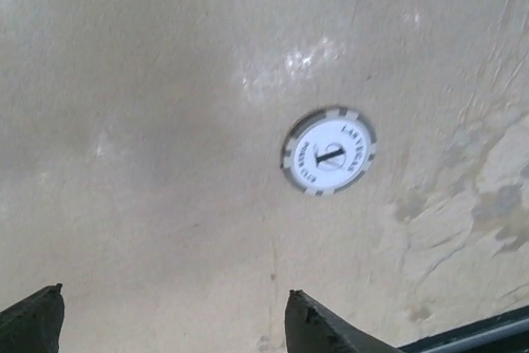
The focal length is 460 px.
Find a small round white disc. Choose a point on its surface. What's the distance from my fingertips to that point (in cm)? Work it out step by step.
Where the fingertips would meet: pixel (174, 297), depth ~ 14.8 cm
Small round white disc: pixel (331, 142), depth ~ 18.7 cm
Ahead = object depth - fingertip depth = 18.7 - 14.8 = 3.9 cm
Right of the fingertips ~ 6.2 cm
Down from the fingertips ~ -5.7 cm
Total distance = sqrt(ahead**2 + right**2 + down**2) = sqrt(3.9**2 + 6.2**2 + (-5.7)**2) = 9.3 cm
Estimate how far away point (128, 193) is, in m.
0.20
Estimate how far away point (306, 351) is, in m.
0.12
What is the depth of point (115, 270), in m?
0.22
